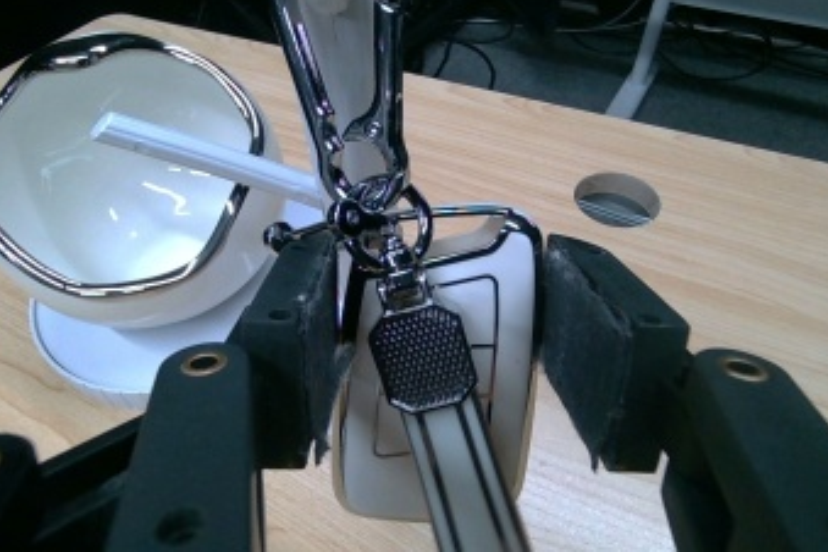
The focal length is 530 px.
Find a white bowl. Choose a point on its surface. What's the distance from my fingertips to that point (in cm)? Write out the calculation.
Where the fingertips would meet: pixel (439, 289), depth: about 11.2 cm
White bowl: pixel (123, 233), depth: about 28.0 cm
Forward = object depth - fingertip depth = 28.0 - 11.2 = 16.8 cm
Right of the fingertips: about -15.4 cm
Down from the fingertips: about -2.0 cm
Straight-line distance = sqrt(forward^2 + right^2 + down^2) = sqrt(16.8^2 + (-15.4)^2 + (-2.0)^2) = 22.9 cm
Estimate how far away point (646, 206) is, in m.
0.320
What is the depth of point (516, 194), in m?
0.331
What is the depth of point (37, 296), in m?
0.221
